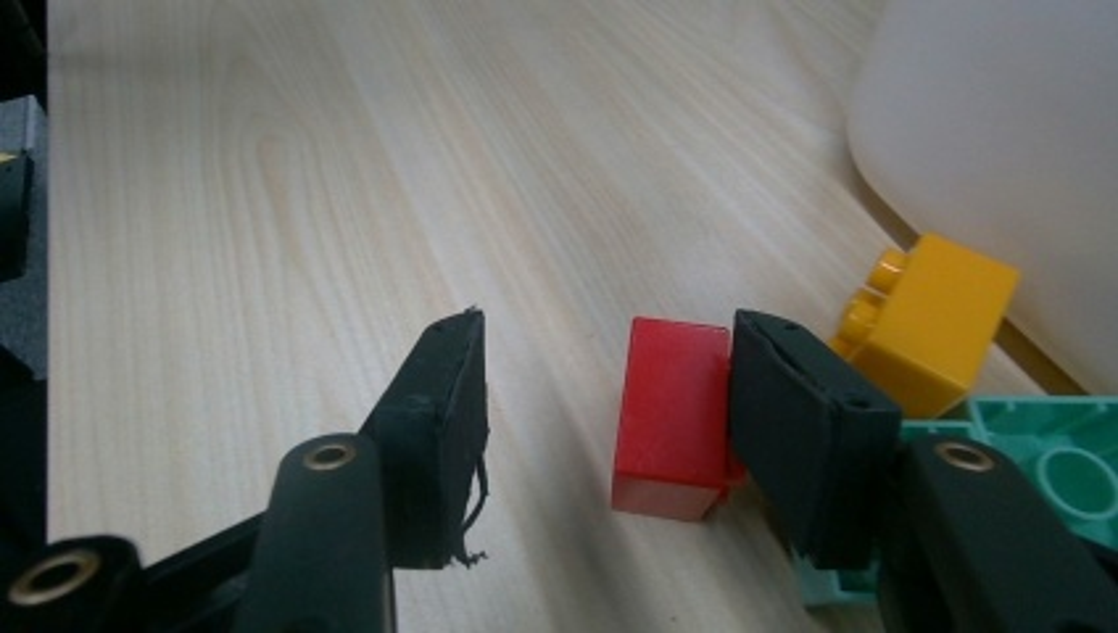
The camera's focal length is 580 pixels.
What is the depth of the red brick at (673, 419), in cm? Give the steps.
True size ≈ 1.7 cm
Opposite edges: (621, 414), (726, 425)
Size in the image = sqrt((726 - 621)^2 + (425 - 414)^2) = 106 px
Distance = focal length * true size / size in the image = 580 * 1.7 / 106 = 9.3 cm
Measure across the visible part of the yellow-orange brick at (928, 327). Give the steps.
True size ≈ 3.1 cm
Opposite edges: (854, 293), (986, 354)
Size in the image = sqrt((986 - 854)^2 + (354 - 293)^2) = 145 px
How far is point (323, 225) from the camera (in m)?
0.17
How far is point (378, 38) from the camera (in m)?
0.22
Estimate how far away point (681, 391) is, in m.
0.10
